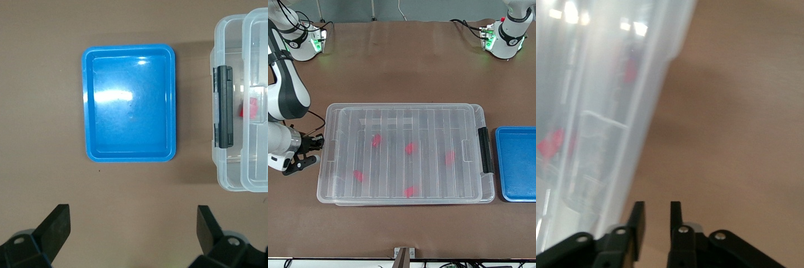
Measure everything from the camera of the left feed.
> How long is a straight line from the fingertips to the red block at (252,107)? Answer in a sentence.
Right now, the red block at (252,107) is 403 mm from the gripper tips.
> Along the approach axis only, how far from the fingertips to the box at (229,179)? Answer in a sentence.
Projected onto the approach axis, the distance from the fingertips to the box at (229,179) comes to 342 mm.
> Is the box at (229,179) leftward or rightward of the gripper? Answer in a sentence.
In this image, the box at (229,179) sits on the gripper's right.
